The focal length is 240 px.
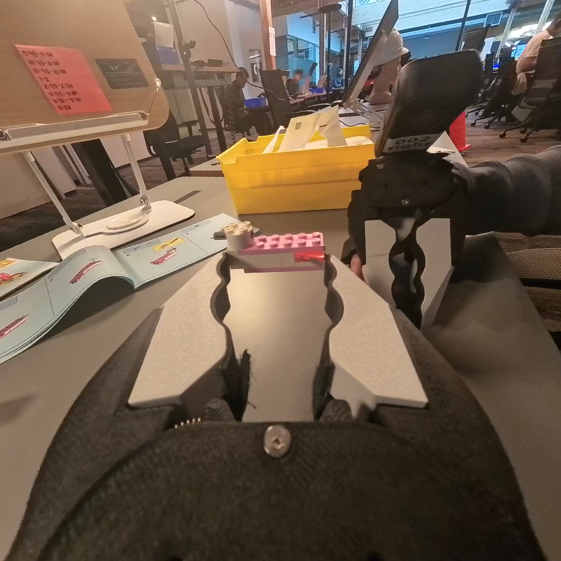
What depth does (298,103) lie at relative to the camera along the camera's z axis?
14.267 ft

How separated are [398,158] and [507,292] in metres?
0.17

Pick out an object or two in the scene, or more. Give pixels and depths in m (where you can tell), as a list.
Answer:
- yellow bin [297,182]: 0.393 m
- open booklet [121,267]

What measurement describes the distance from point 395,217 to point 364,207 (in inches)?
1.20

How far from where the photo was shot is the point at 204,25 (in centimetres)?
482.8

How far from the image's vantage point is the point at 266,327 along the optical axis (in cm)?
22.5

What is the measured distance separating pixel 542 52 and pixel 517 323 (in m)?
4.85

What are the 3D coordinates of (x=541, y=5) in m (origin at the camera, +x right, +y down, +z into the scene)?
(4.486, -4.727, 4.049)

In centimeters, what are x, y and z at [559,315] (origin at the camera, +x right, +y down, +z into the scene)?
(115.9, 14.5, 97.8)

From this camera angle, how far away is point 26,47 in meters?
0.31

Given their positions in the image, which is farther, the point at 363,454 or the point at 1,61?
the point at 1,61

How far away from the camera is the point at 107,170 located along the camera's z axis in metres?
2.48

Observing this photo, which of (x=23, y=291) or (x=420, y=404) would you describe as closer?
(x=420, y=404)

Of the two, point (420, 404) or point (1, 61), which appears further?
point (1, 61)

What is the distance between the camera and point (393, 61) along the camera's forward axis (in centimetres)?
161.2

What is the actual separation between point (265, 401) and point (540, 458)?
0.16m

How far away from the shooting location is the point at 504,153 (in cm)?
285.7

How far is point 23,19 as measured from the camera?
305 millimetres
